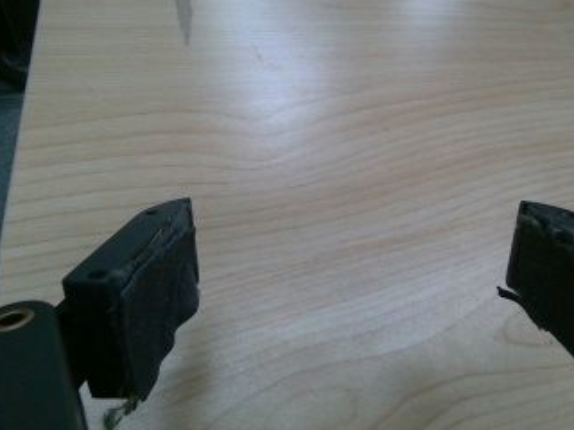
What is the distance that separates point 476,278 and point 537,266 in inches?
2.01

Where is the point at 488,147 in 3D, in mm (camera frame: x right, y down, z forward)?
(94, -31, 175)

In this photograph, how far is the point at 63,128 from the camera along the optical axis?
160 millimetres

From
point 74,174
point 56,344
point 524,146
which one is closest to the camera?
point 56,344

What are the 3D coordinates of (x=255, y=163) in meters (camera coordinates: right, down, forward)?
(-0.012, -0.020, 0.157)

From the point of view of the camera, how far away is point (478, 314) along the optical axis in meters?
0.12

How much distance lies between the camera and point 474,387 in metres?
0.11

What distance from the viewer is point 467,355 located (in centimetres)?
11.5

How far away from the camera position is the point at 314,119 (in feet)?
0.58

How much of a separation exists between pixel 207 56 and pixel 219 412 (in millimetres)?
167

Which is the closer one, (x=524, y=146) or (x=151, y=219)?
(x=151, y=219)

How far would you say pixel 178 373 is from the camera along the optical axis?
10.6 centimetres

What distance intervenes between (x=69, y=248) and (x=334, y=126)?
0.374 feet

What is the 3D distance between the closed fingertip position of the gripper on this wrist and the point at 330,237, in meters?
0.03

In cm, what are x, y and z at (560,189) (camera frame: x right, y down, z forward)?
(12.0, -1.1, 16.2)

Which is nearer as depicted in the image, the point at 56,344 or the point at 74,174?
the point at 56,344

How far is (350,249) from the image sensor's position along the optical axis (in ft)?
0.44

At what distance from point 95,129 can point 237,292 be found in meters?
0.09

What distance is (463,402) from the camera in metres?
0.11

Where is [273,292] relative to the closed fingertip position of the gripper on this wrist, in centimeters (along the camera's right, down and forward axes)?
(-2.2, 1.7, 1.0)

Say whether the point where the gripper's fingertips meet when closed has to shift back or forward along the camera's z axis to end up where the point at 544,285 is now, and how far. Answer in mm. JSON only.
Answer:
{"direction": "back", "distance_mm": 32}

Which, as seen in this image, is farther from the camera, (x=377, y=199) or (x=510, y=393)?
(x=377, y=199)

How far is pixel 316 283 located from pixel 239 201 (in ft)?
0.14

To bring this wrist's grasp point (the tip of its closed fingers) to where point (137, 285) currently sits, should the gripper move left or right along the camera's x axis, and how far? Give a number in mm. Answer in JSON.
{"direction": "left", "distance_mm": 43}

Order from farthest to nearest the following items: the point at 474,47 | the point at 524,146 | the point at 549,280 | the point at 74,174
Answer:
the point at 474,47 → the point at 524,146 → the point at 74,174 → the point at 549,280

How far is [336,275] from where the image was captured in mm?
128

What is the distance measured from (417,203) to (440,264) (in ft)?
0.09
